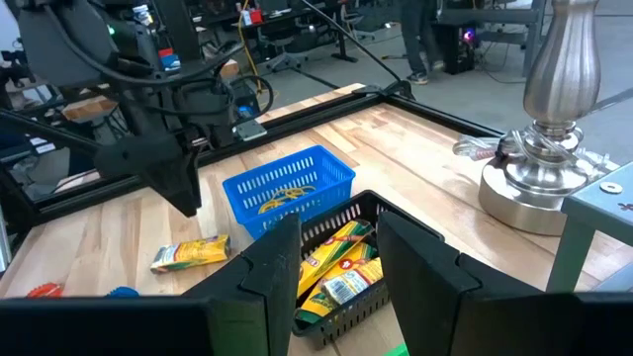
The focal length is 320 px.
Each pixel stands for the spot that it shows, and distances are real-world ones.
The Euclidean distance from the point at (566, 31) to the point at (63, 104) measures 1.77 metres.
The camera is separated from the point at (384, 44) by 4.48 metres.
From where the picture was taken, the point at (63, 104) is about 1.42 metres away.
From where the picture was taken, the point at (566, 31) is about 0.28 metres away.
Measured from the camera, the point at (273, 44) is 3.80 metres away.
The distance from the camera to the point at (376, 37) is 4.85 metres.
Measured from the camera, the point at (336, 314) is 0.26 metres away.
